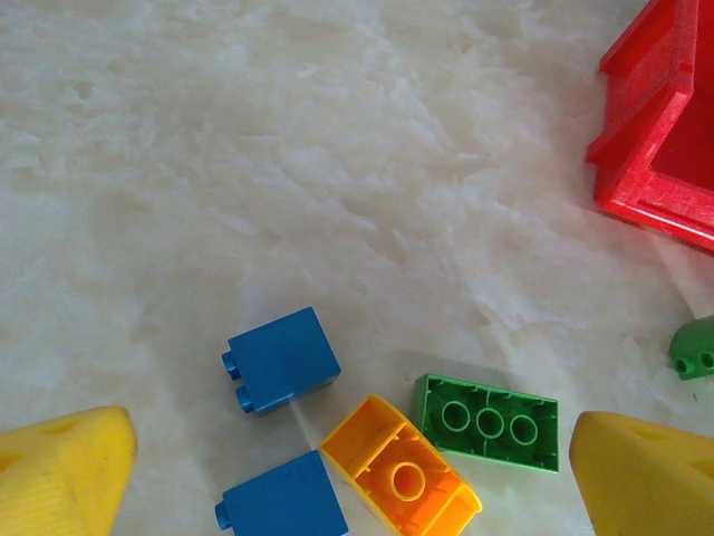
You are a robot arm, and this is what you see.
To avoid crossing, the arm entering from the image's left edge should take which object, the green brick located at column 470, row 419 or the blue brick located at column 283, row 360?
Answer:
The blue brick.
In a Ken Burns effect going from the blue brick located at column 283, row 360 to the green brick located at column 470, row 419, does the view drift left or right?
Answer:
Right.
